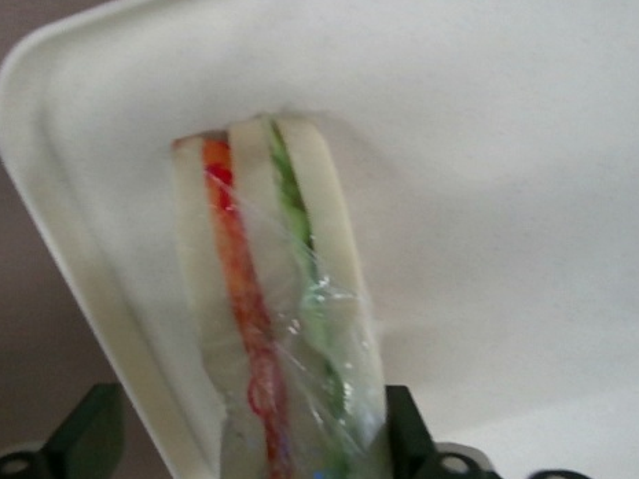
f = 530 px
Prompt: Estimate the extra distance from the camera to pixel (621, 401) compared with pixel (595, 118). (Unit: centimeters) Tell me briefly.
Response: 4.4 centimetres more distance.

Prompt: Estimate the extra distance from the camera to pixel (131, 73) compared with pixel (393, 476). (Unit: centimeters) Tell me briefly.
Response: 3.3 centimetres more distance.

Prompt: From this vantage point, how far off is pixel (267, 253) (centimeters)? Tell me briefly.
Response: Estimated at 14.9 centimetres.

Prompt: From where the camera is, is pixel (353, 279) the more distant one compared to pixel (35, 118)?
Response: no

